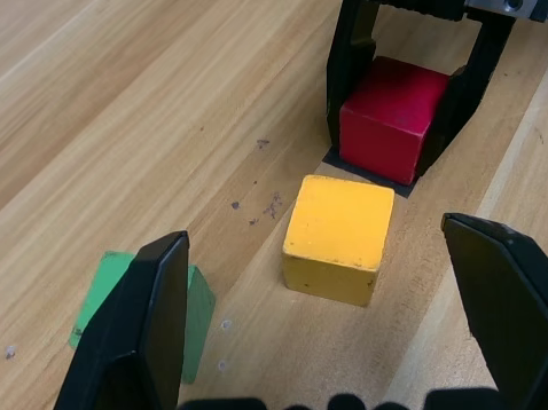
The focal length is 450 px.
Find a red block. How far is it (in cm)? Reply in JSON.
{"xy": [389, 120], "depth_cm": 20.8}
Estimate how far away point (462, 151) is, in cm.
24.4
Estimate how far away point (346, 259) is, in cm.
17.2
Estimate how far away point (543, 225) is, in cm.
21.8
